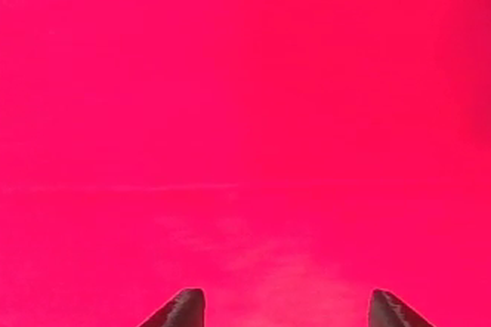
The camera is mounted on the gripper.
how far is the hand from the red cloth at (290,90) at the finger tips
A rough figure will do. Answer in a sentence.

I'd put it at 8 cm.

